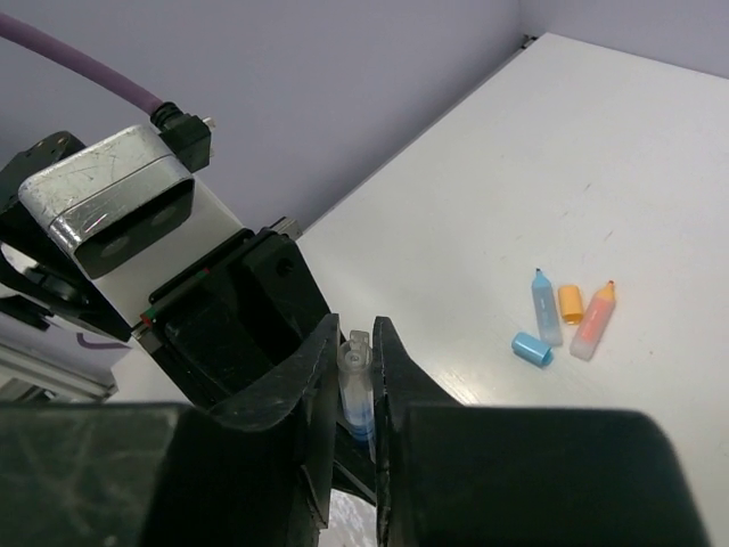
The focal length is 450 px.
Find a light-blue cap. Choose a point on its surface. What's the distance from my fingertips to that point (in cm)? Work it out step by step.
Where the fingertips would meet: at (356, 327), depth ≈ 14.9 cm
Light-blue cap: at (530, 348), depth ≈ 50.7 cm
Ahead = object depth - fingertip depth = 50.7 - 14.9 = 35.8 cm
Right of the fingertips ≈ 18.3 cm
Down from the fingertips ≈ 7.0 cm
Distance = √(ahead² + right² + down²) = √(35.8² + 18.3² + 7.0²) = 40.8 cm
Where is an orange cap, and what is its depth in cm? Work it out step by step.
Pixel: (571, 299)
Opposite edges: (567, 285), (574, 324)
Size in pixels = √((574 - 567)² + (324 - 285)²) = 40 px
Actual size ≈ 4.7 cm
Depth = focal length × actual size / size in pixels = 450 × 4.7 / 40 = 52.9 cm
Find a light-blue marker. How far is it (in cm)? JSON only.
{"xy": [542, 293], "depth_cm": 54.3}
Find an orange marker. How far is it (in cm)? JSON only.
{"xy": [600, 307], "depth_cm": 50.9}
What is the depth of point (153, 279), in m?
0.167
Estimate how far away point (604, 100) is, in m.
0.695
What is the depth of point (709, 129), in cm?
60.2
